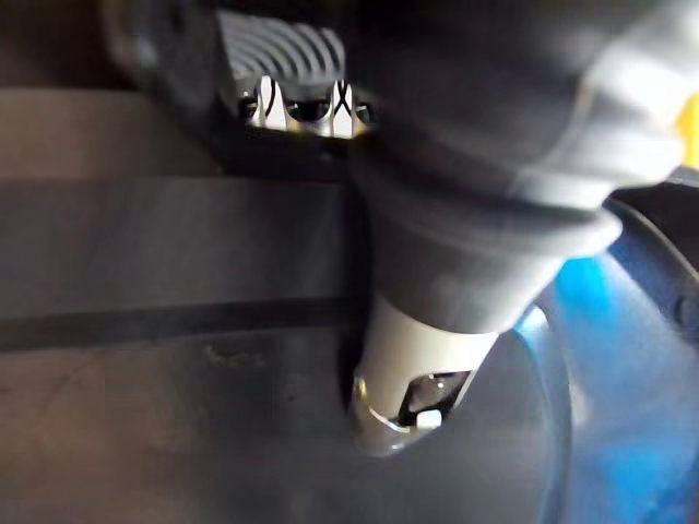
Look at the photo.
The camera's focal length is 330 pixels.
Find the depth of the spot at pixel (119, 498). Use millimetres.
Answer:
107 millimetres
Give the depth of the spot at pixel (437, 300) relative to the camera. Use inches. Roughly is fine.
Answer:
3 inches
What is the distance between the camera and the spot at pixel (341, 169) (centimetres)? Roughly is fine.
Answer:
10 centimetres
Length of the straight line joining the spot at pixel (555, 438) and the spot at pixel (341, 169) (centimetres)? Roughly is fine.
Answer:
15 centimetres
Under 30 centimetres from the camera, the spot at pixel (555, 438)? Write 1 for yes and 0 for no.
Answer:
1
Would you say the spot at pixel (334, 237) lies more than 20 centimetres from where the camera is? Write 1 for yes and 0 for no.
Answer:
0
